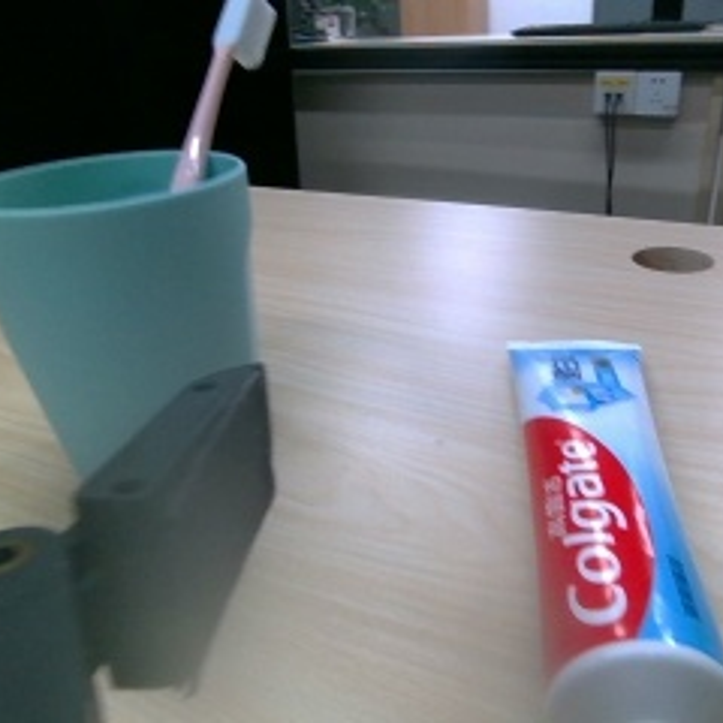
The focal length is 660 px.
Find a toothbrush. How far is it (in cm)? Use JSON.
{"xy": [239, 49], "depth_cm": 24.2}
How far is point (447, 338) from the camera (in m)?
0.32
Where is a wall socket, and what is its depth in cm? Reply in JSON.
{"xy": [646, 91], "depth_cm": 129.6}
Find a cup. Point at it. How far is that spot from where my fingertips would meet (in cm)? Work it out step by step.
Where the fingertips would meet: pixel (496, 398), depth: about 11.2 cm
Cup: pixel (106, 254), depth: about 17.5 cm
Forward = object depth - fingertip depth = 17.5 - 11.2 = 6.3 cm
Right of the fingertips: about -10.0 cm
Down from the fingertips: about -3.5 cm
Distance = sqrt(forward^2 + right^2 + down^2) = sqrt(6.3^2 + (-10.0)^2 + (-3.5)^2) = 12.3 cm
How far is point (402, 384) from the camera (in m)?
0.28
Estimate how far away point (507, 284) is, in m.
0.38
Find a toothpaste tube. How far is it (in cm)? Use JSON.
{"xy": [634, 655], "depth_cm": 12.0}
